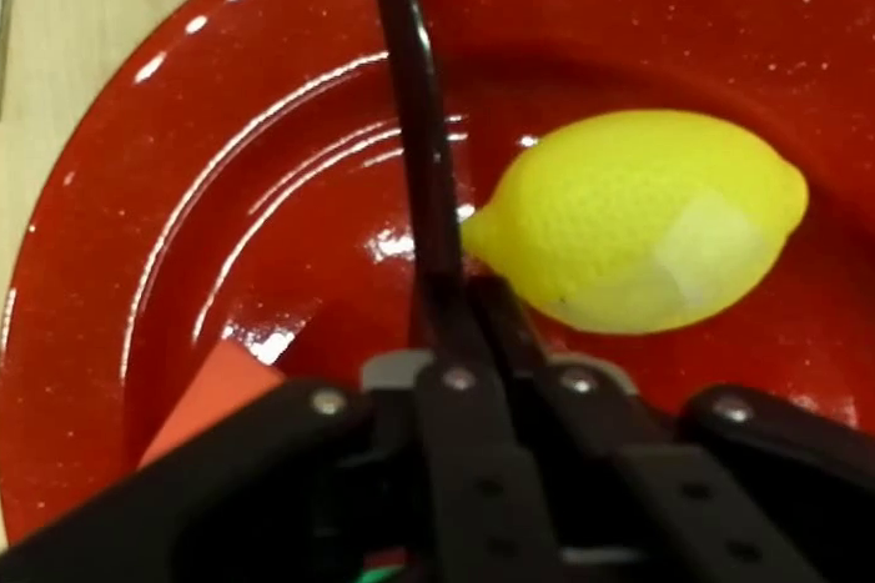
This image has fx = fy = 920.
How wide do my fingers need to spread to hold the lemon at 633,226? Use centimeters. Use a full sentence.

From the image, the width of the lemon at 633,226 is estimated at 4.7 cm.

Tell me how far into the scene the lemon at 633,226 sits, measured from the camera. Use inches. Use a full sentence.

From the lens, the lemon at 633,226 is about 6.5 in away.

